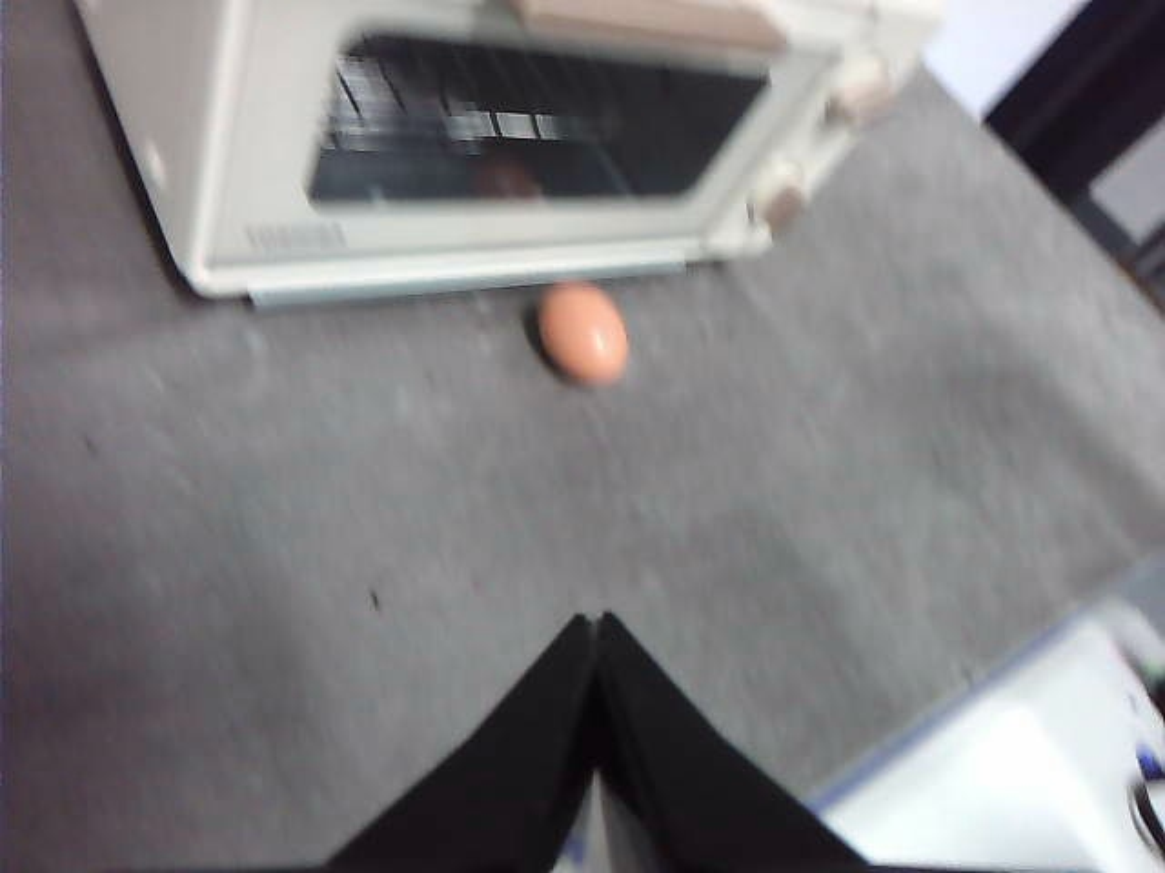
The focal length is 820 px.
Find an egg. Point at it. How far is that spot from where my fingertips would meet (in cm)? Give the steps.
Where the fingertips would meet: pixel (602, 636), depth: about 12.3 cm
Egg: pixel (579, 322), depth: about 43.3 cm
Forward = object depth - fingertip depth = 43.3 - 12.3 = 31.0 cm
Right of the fingertips: about -1.0 cm
Down from the fingertips: about -9.0 cm
Distance = sqrt(forward^2 + right^2 + down^2) = sqrt(31.0^2 + (-1.0)^2 + (-9.0)^2) = 32.3 cm
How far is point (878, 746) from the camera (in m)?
0.401
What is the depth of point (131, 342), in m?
0.350
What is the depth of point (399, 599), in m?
0.338
